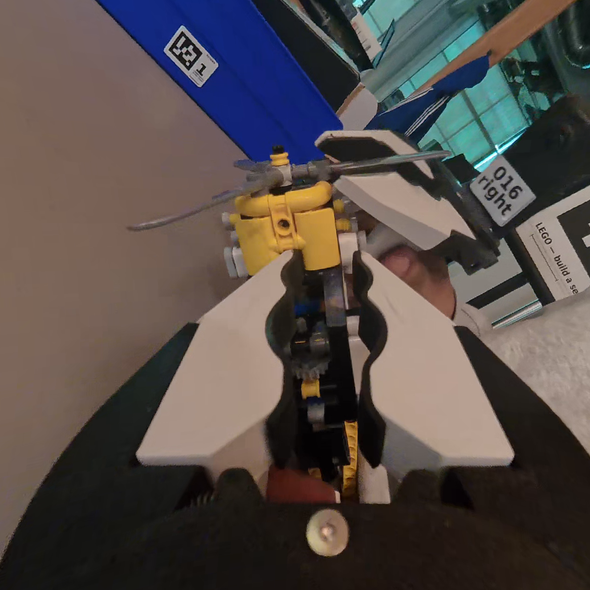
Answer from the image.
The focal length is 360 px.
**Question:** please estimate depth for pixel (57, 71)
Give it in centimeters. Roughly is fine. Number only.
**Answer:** 24

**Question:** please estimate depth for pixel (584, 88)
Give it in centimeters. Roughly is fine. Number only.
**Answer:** 330

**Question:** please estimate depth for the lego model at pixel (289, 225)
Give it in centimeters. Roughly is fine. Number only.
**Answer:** 13

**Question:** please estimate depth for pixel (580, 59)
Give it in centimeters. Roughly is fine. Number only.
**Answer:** 295

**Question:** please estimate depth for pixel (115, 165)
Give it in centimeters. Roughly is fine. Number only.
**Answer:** 23

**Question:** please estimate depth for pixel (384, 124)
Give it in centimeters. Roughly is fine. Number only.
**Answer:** 234

